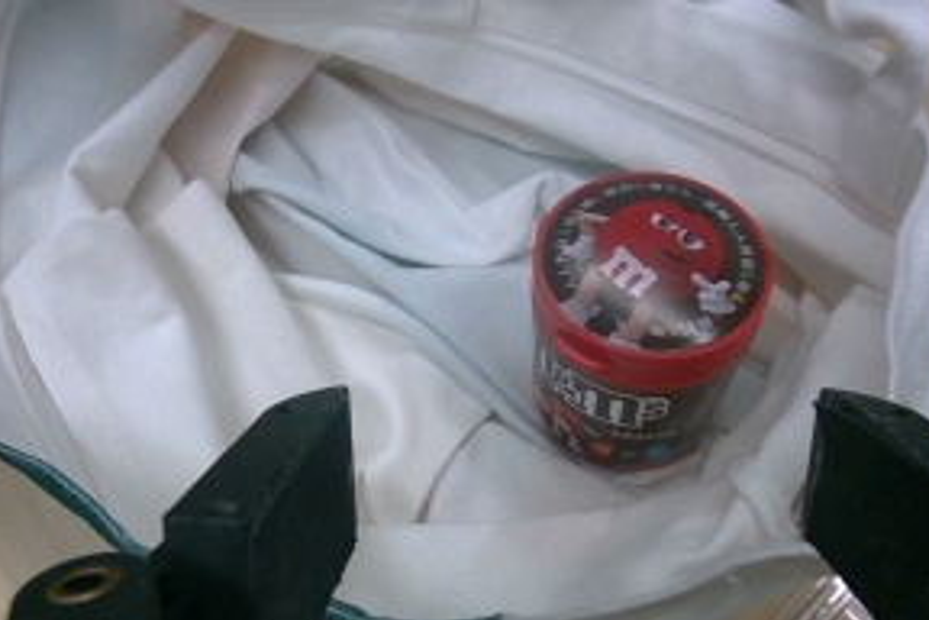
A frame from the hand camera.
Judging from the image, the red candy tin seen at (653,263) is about 8.8cm long.
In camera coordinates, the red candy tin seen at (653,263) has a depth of 18.2cm.
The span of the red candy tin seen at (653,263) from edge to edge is 5.7cm.
